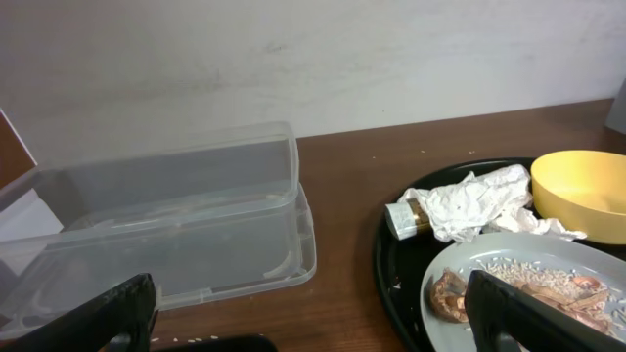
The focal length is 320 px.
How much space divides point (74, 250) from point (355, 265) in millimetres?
251

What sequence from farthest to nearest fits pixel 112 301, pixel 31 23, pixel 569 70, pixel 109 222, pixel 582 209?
1. pixel 569 70
2. pixel 31 23
3. pixel 109 222
4. pixel 582 209
5. pixel 112 301

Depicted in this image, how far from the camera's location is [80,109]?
22.84 inches

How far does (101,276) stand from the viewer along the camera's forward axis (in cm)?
28.3

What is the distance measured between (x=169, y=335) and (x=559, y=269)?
352 mm

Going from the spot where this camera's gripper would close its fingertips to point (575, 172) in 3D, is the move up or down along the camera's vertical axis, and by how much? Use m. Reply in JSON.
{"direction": "up", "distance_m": 0.039}

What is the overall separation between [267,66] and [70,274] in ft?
1.369

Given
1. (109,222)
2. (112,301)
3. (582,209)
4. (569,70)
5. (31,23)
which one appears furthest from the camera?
(569,70)

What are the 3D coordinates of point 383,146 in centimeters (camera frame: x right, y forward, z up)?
(12.2, 55.5, 5.4)

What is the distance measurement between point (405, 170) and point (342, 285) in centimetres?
23.0

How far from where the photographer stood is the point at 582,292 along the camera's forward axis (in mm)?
256

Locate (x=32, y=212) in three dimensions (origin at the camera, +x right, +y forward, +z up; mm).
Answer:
(-323, 361, -41)

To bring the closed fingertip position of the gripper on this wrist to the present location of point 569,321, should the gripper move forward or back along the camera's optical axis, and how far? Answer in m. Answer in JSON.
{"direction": "back", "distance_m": 0.032}

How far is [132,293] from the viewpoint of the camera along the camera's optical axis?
0.271ft

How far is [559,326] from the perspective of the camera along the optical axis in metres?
0.062

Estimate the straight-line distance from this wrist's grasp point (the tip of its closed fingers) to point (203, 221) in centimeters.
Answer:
18.0

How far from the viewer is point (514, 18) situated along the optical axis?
0.532 meters

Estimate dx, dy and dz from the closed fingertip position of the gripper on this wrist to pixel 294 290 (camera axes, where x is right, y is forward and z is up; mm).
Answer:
(-18, 213, -77)

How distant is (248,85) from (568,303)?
52.5cm

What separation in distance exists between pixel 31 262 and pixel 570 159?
0.544 metres

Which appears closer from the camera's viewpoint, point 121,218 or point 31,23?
point 121,218

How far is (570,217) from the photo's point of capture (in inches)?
11.67

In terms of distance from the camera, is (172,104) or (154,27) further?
(172,104)

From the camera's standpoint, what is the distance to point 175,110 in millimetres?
589

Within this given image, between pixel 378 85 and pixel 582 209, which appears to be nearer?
pixel 582 209

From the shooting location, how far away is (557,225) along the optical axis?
300 millimetres

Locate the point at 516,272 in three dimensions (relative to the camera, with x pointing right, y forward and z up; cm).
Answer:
(18.1, 28.1, -8.5)
